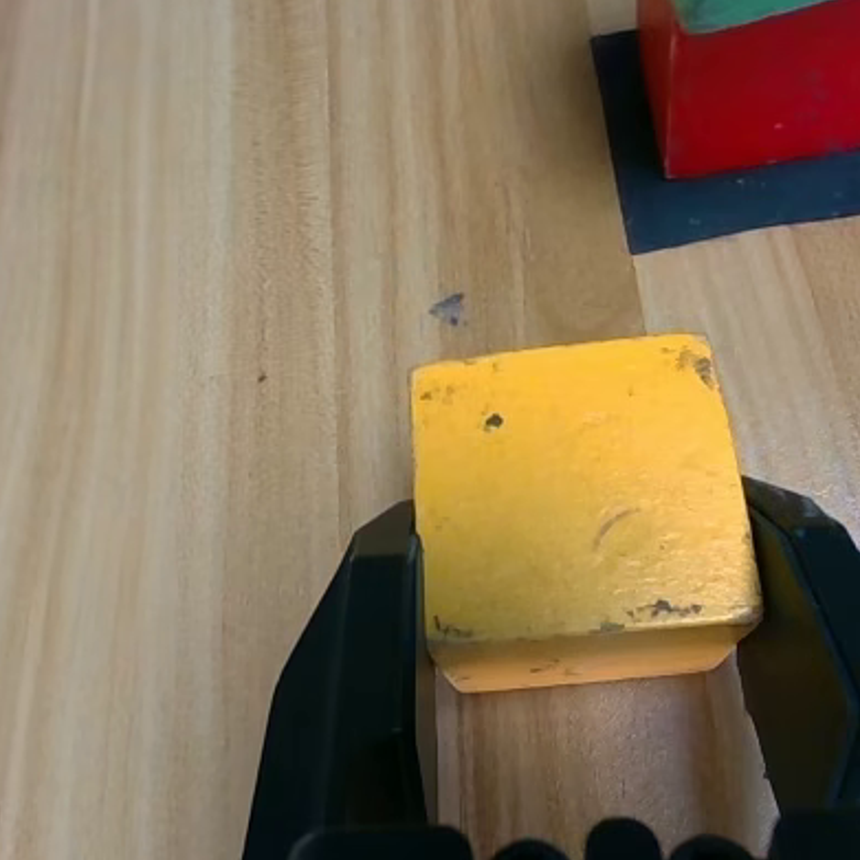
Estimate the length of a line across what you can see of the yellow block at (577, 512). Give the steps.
Physical size ≈ 3.9 cm
Opposite edges: (419, 528), (741, 497)
Apparent size = √((741 - 419)² + (528 - 497)²) = 323 px
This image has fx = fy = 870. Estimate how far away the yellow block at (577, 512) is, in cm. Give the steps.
Distance = focal length · physical size / apparent size = 870 · 3.9 / 323 = 10.5 cm
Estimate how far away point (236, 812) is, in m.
0.138
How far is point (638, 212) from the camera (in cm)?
16.6
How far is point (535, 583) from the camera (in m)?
0.102
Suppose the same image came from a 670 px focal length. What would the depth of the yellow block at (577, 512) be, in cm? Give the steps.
Distance = focal length · physical size / apparent size = 670 · 3.9 / 323 = 8.1 cm
